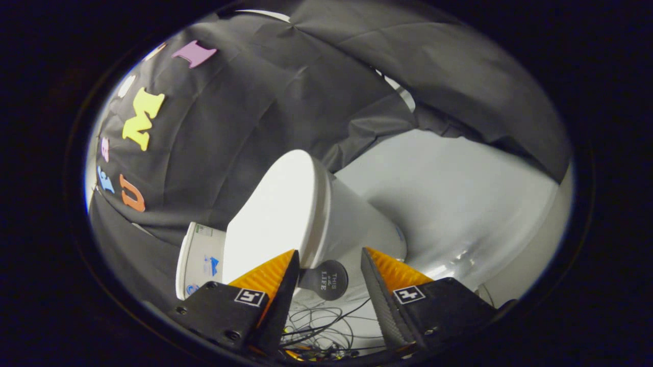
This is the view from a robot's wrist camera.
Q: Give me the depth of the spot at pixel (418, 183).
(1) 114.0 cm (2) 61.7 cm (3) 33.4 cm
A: (2)
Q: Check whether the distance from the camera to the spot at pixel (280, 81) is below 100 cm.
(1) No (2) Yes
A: (2)
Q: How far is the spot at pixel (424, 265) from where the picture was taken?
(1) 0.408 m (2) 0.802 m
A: (1)
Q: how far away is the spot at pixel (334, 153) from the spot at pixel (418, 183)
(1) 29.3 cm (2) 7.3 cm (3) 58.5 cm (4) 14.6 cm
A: (3)
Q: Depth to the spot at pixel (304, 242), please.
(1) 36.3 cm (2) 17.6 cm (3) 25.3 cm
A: (2)
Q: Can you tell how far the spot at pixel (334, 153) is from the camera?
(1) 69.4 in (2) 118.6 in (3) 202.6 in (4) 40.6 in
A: (4)
